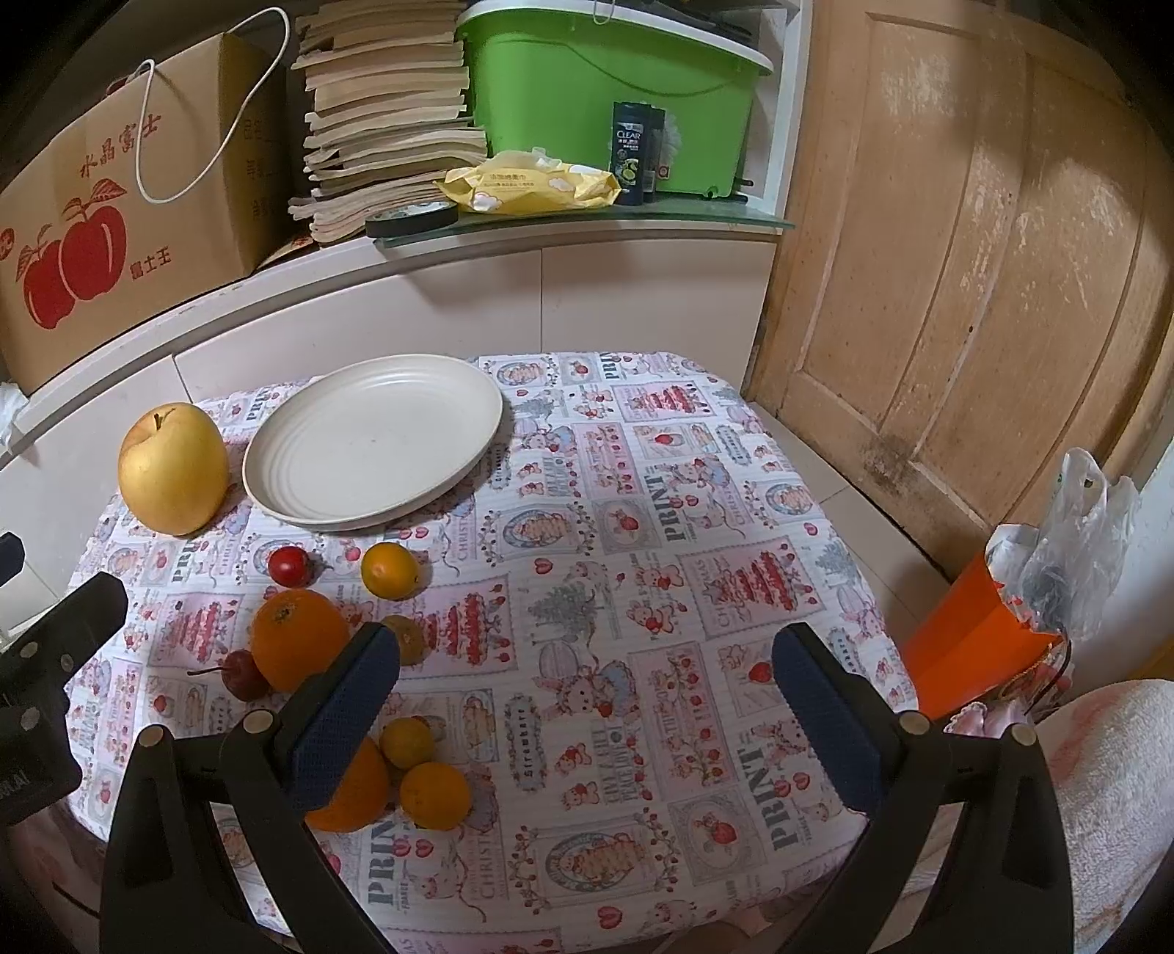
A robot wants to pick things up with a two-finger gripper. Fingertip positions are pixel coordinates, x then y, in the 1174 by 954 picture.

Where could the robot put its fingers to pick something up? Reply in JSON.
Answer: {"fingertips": [[366, 804], [500, 761]]}

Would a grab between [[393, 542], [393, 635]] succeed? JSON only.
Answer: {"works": false, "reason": "blocked"}

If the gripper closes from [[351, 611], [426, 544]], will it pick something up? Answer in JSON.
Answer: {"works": true}

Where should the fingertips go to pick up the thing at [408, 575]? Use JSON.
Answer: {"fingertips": [[341, 575], [457, 580]]}

